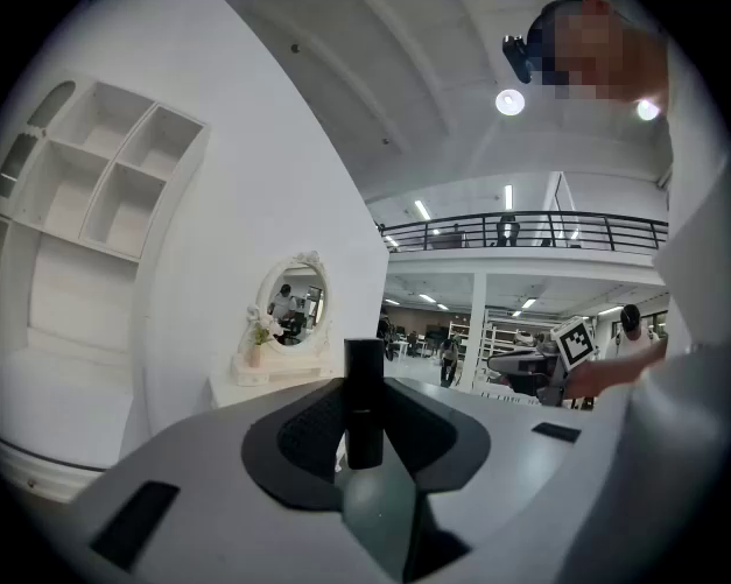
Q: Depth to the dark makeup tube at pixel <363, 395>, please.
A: Depth: 9.1 centimetres.
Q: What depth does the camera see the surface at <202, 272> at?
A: 69.1 centimetres or so.
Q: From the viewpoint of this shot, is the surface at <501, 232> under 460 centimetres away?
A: yes
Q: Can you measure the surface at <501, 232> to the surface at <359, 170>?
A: That's roughly 390.0 centimetres.
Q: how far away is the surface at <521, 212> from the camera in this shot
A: 277.5 centimetres or so.
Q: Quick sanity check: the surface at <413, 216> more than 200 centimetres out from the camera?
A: yes
